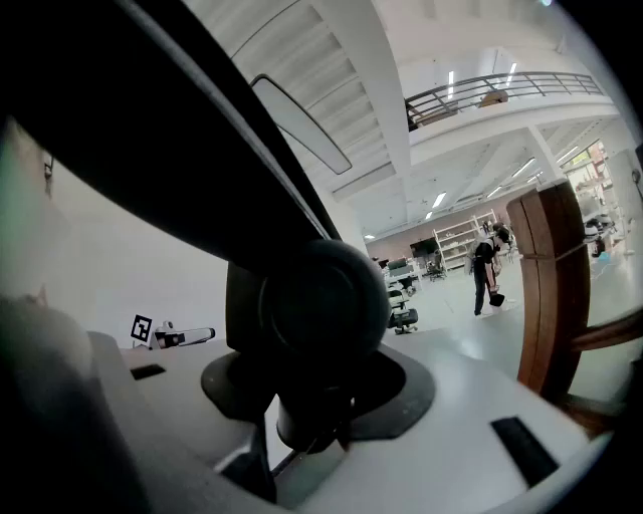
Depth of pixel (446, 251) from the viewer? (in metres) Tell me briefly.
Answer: The camera is separated from pixel (446, 251) by 5.10 meters.
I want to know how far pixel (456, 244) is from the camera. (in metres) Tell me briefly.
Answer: From the lens, pixel (456, 244) is about 4.85 meters away.
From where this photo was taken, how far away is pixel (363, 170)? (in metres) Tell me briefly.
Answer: The camera is separated from pixel (363, 170) by 2.10 meters.
